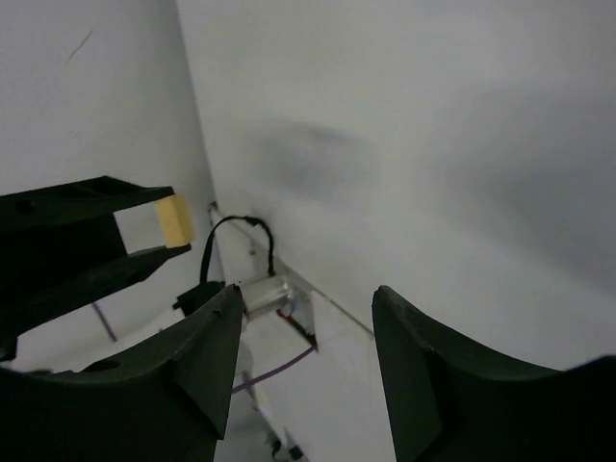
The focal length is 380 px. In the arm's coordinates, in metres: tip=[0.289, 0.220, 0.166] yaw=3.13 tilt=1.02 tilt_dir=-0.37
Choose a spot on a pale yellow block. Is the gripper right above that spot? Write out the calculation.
Pale yellow block: pixel (171, 209)
Spot straight below the gripper: (549, 187)
Offset right in the image ~ -0.120 m
Offset up in the image ~ -0.010 m
Image right, in the arm's axes = (cos(yaw), sin(yaw)) = (cos(3.13), sin(3.13)) = (-1.000, 0.012)
Image up, in the arm's axes = (-sin(yaw), cos(yaw)) = (-0.012, -1.000)
Move = offset right * image right + offset up * image up = -0.120 * (-1.000, 0.012) + (-0.010) * (-0.012, -1.000) = (0.120, 0.009) m
Goal = tip + move = (0.289, 0.220) + (0.120, 0.009) = (0.409, 0.229) m
Length of the move = sqrt(0.120**2 + 0.009**2) = 0.120 m
Lined up (within 0.02 m)? 0.120 >= 0.02, so no
